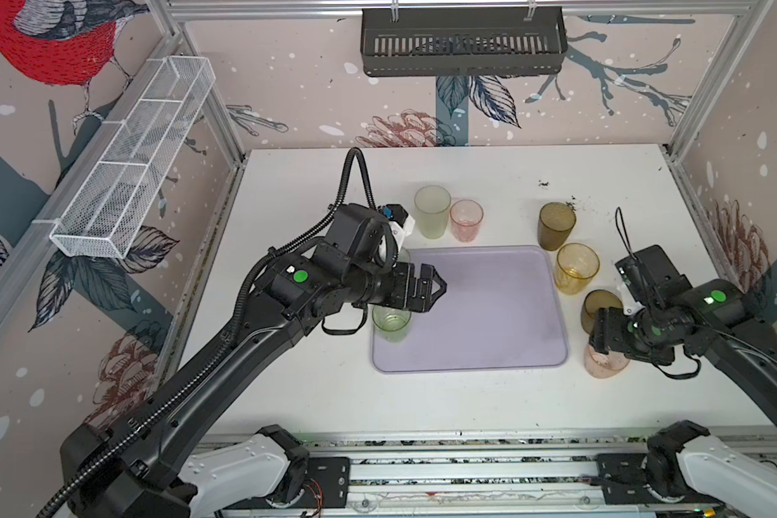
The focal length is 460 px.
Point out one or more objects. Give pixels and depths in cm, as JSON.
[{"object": "bright green faceted glass", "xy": [393, 323], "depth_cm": 91.4}, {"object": "pink glass near green glasses", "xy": [466, 215], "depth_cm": 105.6}, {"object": "tall pale green dimpled glass", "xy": [431, 203], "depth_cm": 98.6}, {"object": "aluminium back crossbar", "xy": [182, 6], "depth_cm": 96.4}, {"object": "white wire mesh shelf", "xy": [96, 222], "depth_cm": 70.3}, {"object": "lilac plastic tray", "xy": [493, 307], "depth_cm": 94.3}]
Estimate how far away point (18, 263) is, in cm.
59.4
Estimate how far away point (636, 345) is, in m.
0.659
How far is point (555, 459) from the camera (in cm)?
77.7
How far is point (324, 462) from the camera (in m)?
0.759
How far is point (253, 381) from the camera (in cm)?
47.3
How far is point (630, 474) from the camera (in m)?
0.744
